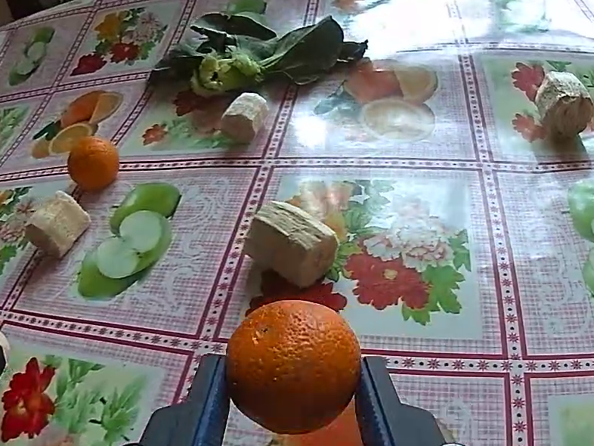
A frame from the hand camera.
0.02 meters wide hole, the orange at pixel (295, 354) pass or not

No

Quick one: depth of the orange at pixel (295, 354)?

0.105 meters

